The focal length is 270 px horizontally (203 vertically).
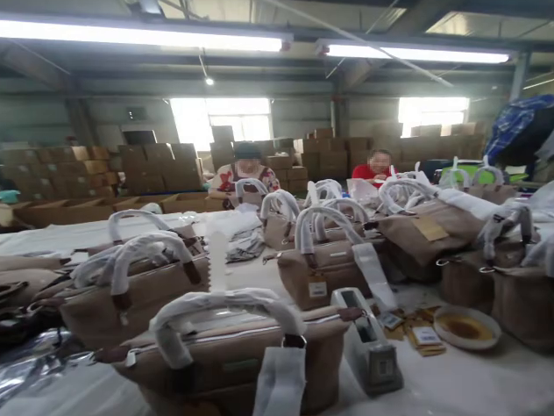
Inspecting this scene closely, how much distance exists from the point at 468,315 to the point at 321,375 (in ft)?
1.222

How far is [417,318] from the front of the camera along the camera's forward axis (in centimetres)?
55.5

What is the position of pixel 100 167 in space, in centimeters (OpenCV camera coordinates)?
(-411.1, -126.1, 696.9)

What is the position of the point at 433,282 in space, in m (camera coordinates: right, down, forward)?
(0.440, 0.278, 0.711)

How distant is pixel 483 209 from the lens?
55.9 cm

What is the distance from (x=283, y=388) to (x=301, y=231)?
436 millimetres

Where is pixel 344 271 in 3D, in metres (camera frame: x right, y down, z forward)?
(0.167, 0.205, 0.646)

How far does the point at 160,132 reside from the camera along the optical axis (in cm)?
728.2

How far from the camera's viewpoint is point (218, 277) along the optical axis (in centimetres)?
29.9

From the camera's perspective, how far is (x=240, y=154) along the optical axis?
73.44 inches

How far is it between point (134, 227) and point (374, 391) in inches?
35.79

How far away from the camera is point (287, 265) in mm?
643

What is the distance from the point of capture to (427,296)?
0.636m

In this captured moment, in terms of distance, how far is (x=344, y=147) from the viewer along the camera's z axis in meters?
7.076

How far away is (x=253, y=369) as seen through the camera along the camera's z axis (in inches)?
13.30

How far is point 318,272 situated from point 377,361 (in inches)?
10.43
